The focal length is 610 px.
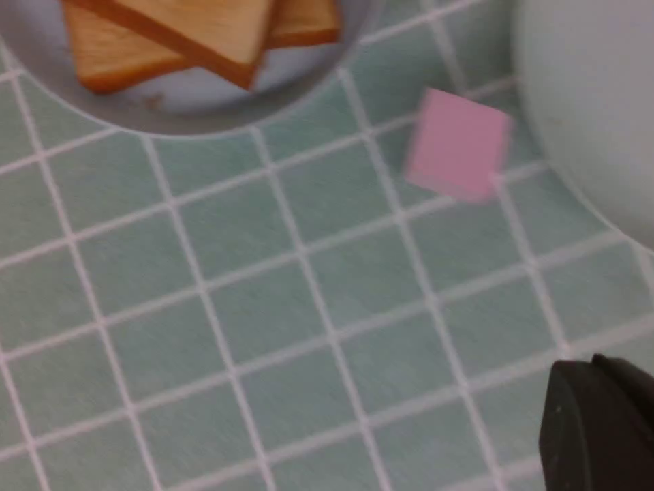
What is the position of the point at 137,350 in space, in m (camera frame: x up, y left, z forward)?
(-0.047, 0.085, 0.281)

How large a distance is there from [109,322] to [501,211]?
18.5cm

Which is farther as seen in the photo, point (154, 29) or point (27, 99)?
point (27, 99)

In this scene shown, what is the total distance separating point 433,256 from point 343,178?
0.179 ft

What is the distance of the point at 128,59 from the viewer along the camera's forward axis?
273 mm

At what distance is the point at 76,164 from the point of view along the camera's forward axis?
29.0 cm

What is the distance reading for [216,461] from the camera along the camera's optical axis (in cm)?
27.6

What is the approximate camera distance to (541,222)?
0.907ft

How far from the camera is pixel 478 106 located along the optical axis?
9.71 inches

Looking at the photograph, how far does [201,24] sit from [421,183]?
0.368ft

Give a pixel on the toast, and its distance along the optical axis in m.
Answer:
(197, 35), 0.251 m

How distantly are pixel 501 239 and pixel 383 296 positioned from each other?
0.060 m

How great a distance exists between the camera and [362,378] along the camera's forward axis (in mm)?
275

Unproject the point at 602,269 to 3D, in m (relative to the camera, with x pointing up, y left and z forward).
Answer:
(-0.011, -0.124, 0.273)

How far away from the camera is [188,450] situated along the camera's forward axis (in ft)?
0.907

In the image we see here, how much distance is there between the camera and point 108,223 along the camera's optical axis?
0.287 meters
